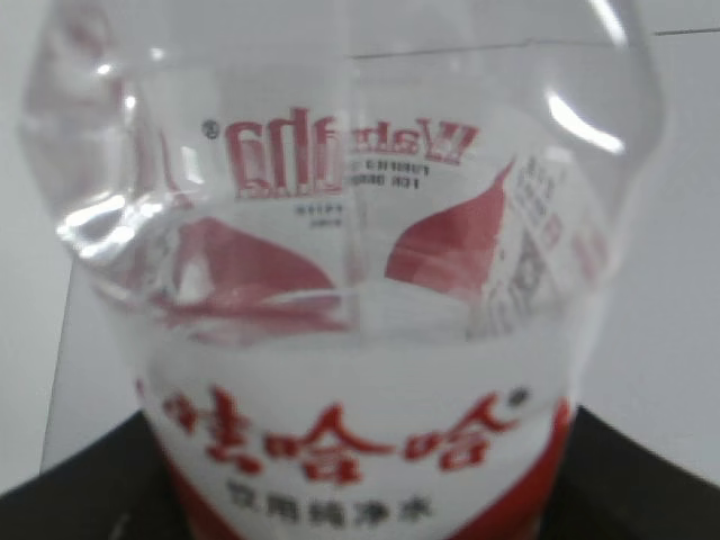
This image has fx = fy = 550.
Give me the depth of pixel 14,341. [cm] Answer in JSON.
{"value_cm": 33.5}
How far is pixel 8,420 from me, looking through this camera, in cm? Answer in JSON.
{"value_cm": 31.9}
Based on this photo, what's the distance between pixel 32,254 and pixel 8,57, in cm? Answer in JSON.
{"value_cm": 13.1}
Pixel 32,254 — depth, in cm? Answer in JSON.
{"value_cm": 35.1}
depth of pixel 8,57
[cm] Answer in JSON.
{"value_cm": 36.2}
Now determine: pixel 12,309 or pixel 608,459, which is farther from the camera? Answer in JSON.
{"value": "pixel 12,309"}
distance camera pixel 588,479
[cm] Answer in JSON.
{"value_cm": 6.7}
